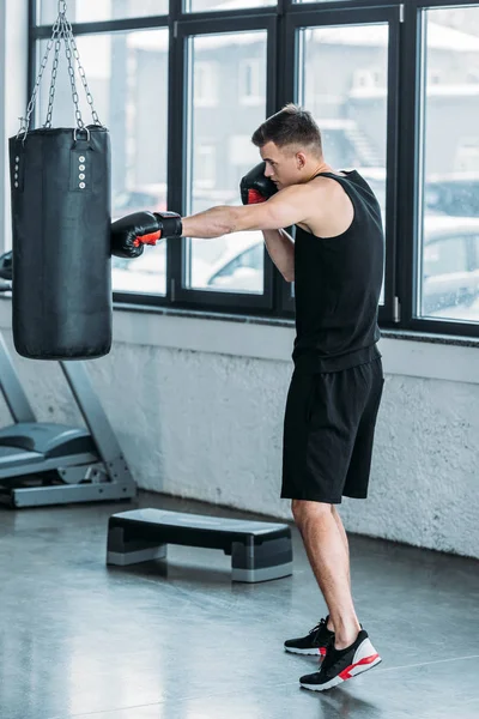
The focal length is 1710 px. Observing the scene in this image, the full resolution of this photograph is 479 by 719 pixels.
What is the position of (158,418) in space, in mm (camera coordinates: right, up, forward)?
(-399, -293, 8471)

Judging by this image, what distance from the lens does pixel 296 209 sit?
479 centimetres

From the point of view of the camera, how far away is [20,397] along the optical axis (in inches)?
345

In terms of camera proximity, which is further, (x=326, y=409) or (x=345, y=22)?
(x=345, y=22)

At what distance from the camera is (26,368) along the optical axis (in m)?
9.42

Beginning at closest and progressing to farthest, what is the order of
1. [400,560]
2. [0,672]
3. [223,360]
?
[0,672]
[400,560]
[223,360]

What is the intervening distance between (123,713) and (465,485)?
2616 mm

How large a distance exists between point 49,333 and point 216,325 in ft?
8.90

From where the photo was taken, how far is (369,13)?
23.9 feet

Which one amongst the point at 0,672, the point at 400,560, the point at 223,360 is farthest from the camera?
the point at 223,360

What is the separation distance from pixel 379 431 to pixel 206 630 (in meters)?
1.89

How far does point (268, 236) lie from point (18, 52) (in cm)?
462

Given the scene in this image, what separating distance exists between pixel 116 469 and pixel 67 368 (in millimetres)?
537

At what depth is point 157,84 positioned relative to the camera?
8.66 m

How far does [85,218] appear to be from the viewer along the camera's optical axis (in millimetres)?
5361

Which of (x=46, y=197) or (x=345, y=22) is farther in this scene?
(x=345, y=22)

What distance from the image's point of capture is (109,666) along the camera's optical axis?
5079mm

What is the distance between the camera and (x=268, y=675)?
502 centimetres

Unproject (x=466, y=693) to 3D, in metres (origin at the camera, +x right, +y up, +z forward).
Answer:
(0.64, -0.94, 4.81)

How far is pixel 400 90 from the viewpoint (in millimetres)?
7177

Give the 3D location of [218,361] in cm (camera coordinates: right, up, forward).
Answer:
(-10, -1, 809)

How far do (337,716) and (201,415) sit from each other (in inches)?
145

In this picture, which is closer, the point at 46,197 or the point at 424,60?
the point at 46,197
